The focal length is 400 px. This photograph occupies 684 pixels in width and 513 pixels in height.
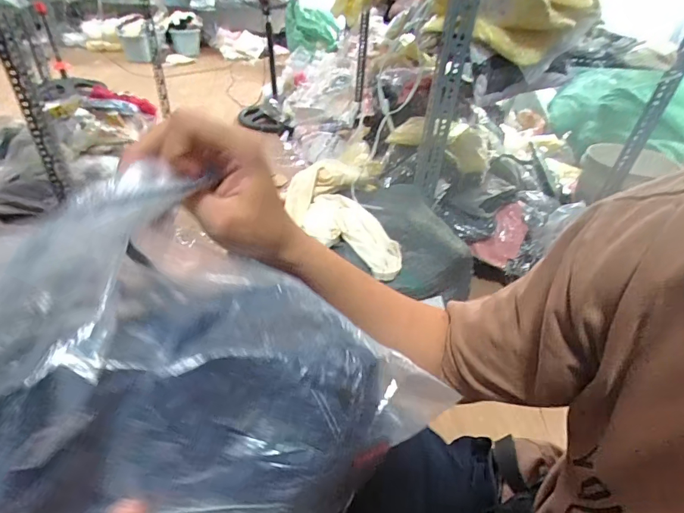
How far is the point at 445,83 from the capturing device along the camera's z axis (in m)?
1.001

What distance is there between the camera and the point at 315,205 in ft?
3.546

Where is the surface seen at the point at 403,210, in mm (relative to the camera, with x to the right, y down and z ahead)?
(163, -121, 1049)

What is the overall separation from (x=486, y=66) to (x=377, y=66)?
5.285 feet

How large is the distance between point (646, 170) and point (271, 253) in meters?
1.949

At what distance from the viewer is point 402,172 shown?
138.4cm

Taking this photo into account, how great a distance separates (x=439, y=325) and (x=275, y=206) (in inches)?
8.43

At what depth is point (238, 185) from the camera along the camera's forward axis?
258mm

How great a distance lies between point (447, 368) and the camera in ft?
1.272

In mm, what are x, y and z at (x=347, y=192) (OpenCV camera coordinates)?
(17, -186, 1163)

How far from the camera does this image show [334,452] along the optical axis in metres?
0.215

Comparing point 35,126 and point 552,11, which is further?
point 35,126

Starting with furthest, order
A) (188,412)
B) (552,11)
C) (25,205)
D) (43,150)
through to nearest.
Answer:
(25,205)
(43,150)
(552,11)
(188,412)

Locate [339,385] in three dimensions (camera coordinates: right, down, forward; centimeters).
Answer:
(-0.1, 7.3, 22.6)

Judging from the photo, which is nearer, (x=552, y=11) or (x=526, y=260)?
(x=552, y=11)

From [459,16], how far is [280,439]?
0.997m

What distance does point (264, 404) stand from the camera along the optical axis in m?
0.216

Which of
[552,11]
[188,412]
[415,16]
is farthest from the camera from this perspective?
[415,16]

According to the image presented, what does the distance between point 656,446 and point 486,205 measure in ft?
3.698

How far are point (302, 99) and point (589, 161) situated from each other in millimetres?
1754

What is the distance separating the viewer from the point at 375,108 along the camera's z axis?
77.98 inches

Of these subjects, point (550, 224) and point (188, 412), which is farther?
point (550, 224)

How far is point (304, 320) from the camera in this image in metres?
0.242
